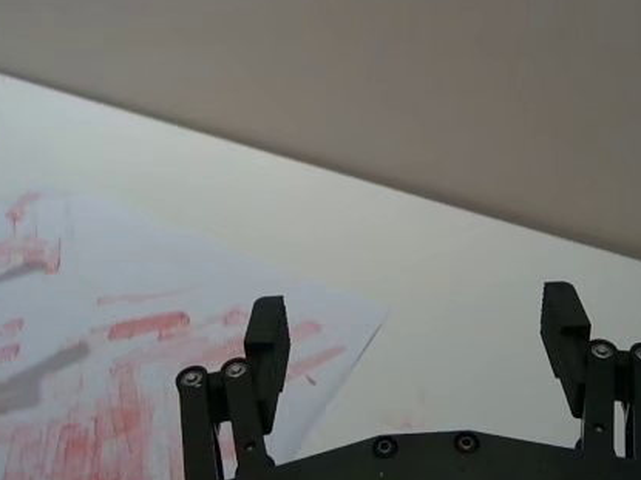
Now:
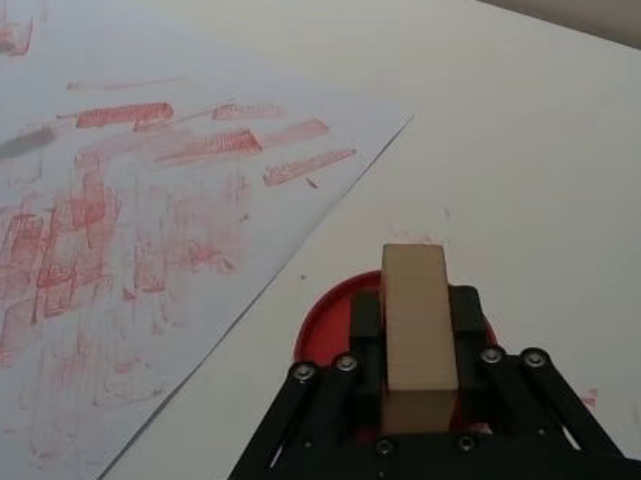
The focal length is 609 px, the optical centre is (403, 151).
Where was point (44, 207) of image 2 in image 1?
[87, 416]
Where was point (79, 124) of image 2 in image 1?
[110, 336]
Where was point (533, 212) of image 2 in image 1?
[491, 393]
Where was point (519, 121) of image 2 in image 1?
[475, 311]
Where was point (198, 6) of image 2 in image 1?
[202, 218]
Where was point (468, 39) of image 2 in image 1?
[429, 238]
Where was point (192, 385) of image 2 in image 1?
out of view
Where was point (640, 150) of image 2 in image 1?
hidden
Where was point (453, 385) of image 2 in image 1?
out of view
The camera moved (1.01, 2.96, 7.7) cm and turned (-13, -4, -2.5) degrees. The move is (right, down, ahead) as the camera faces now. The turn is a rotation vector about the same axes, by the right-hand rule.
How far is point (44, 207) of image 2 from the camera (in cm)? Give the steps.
Same point in image 1: (87, 416)
Lens distortion: small
Corrected for the turn = (87, 416) rotated by (13, 4, 2.5) degrees = (150, 247)
Shift in x = 150 - 44 = 106 px
Pixels from centre = 150 - 403 = -253 px
Depth = (focal length * move right - pixels from centre * move ahead) / shift = (609 * 1.01 - (-253) * 7.7) / 106 = (615.09 - (-1948.1)) / 106 = 2563.19 / 106 = 24.2 cm
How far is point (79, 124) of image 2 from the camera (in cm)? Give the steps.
Same point in image 1: (110, 336)
Lens distortion: small
Corrected for the turn = (110, 336) rotated by (13, 4, 2.5) degrees = (166, 178)
Shift in x = 166 - 79 = 87 px
Pixels from centre = 166 - 403 = -237 px
Depth = (focal length * move right - pixels from centre * move ahead) / shift = (609 * 1.01 - (-237) * 7.7) / 87 = (615.09 - (-1824.9)) / 87 = 2439.99 / 87 = 28.0 cm
